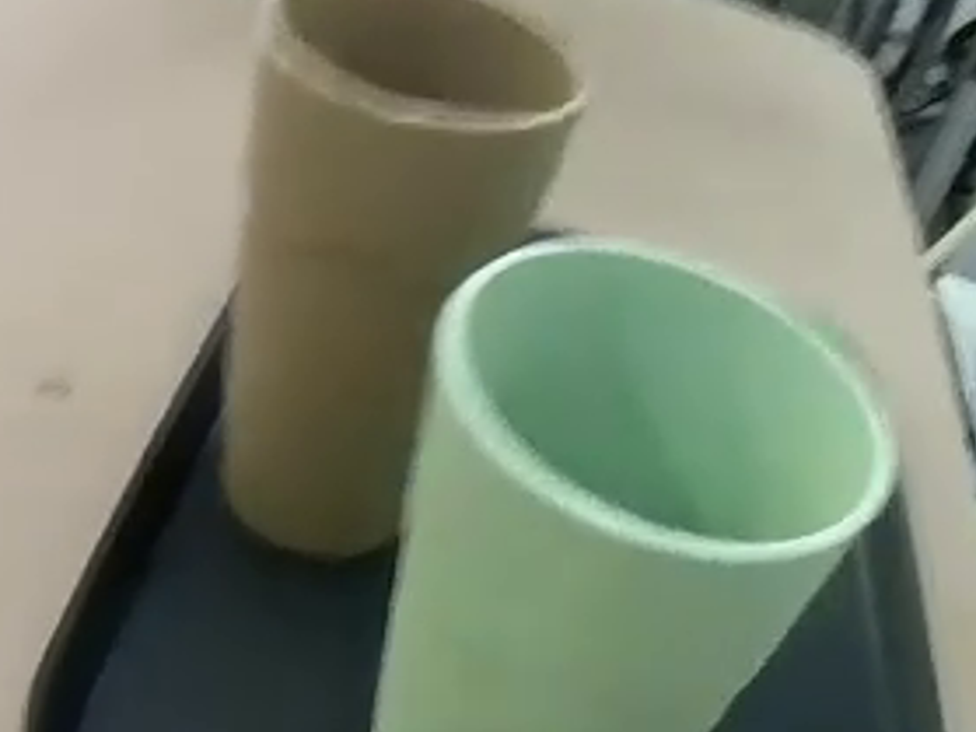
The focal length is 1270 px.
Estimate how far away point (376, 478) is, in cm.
36.0
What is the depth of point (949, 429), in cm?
55.5
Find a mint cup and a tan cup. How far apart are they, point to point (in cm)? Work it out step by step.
Mint cup: pixel (655, 460), depth ≈ 28.4 cm
Tan cup: pixel (369, 257), depth ≈ 30.2 cm
Difference across the image ≈ 8.5 cm
Depth difference = 30.2 - 28.4 = 1.8 cm
Distance = √(difference across the image² + depth difference²) = √(8.5² + 1.8²) = 8.7 cm
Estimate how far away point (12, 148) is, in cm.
48.9
